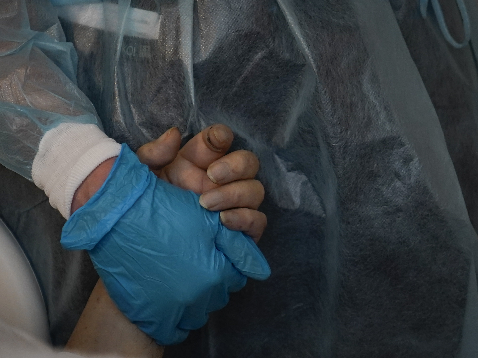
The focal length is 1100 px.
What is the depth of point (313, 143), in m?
0.921
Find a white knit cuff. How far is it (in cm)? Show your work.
Pixel: (69, 160)
Edge pixels: (45, 195), (96, 126)
Size in pixels = sqrt((96 - 45)**2 + (195 - 126)**2) = 86 px
True size ~ 6.4 cm
Depth = focal length * true size / size in pixels = 1100 * 6.4 / 86 = 81.9 cm
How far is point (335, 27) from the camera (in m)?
0.904
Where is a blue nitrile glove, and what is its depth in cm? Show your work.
Pixel: (160, 251)
Edge pixels: (92, 196), (225, 304)
Size in pixels = sqrt((225 - 92)**2 + (304 - 196)**2) = 171 px
True size ~ 12.9 cm
Depth = focal length * true size / size in pixels = 1100 * 12.9 / 171 = 83.0 cm
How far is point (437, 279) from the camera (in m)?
0.958
